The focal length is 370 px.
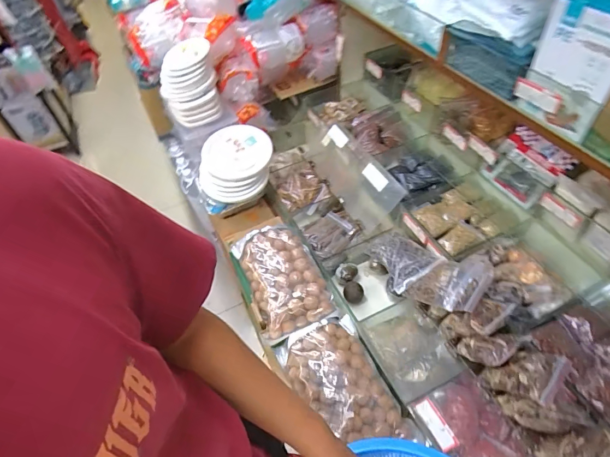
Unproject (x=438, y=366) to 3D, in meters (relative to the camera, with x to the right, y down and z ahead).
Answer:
(0.286, 0.295, 0.798)

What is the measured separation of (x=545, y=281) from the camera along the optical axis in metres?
0.815

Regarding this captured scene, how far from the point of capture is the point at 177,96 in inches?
45.10

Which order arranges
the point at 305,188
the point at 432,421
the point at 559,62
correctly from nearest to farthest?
the point at 559,62
the point at 432,421
the point at 305,188

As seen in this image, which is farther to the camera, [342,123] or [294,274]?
[342,123]

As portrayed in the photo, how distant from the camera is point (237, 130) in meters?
1.189

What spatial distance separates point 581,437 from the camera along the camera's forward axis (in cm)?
59.9

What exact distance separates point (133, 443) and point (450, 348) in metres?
0.735

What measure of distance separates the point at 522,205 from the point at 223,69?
38.58 inches

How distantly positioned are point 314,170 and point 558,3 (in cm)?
75.6

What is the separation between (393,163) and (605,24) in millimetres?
648

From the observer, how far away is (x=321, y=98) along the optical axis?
4.258ft

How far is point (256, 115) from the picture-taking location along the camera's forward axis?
50.64 inches

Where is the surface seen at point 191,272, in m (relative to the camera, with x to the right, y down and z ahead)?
(-0.123, 0.047, 0.403)

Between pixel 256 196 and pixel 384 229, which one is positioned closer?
pixel 384 229

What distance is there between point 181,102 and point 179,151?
0.315 meters

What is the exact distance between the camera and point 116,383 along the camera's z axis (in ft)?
0.741

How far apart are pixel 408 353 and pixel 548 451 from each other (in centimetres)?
29.4

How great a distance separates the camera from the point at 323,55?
130.6 cm

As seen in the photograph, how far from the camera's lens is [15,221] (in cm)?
20.8

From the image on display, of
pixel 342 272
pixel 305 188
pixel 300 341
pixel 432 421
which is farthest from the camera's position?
pixel 305 188

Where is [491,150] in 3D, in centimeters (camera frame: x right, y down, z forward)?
(46.7, -19.5, 93.4)

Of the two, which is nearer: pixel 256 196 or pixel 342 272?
pixel 342 272
